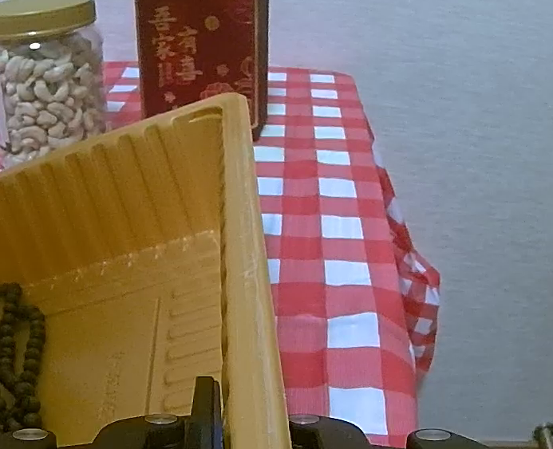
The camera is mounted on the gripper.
Please tell me the depth of the yellow plastic tray near [85, 222] as seen from the camera.
A: 288 mm
B: 607 mm
A: 288 mm

Is the red box near [195, 33] less than 800 mm from the camera?
A: No
B: Yes
B: Yes

Could you estimate how far the spot at pixel [317, 239] is from the camera?
A: 391 mm
B: 259 mm
C: 590 mm
A: 391 mm

i need the depth for the spot at pixel [302, 53]
A: 1393 mm
B: 2724 mm
C: 713 mm
C: 713 mm

The spot at pixel [17, 95] further away than the spot at pixel [290, 100]?
A: No
B: Yes
A: No

Work out which of the spot at pixel [329, 234] and the spot at pixel [489, 29] is closer to the camera.
A: the spot at pixel [489, 29]
B: the spot at pixel [329, 234]
B: the spot at pixel [329, 234]

Taking depth into account, what's the distance between the yellow plastic tray near [85, 222] and the spot at pixel [489, 29]?
A: 406 mm
B: 844 mm
C: 585 mm
D: 1218 mm
C: 585 mm

Please tell me the depth of the spot at pixel [463, 138] as seen from the camera.
A: 755 mm
B: 1344 mm
C: 2392 mm
A: 755 mm

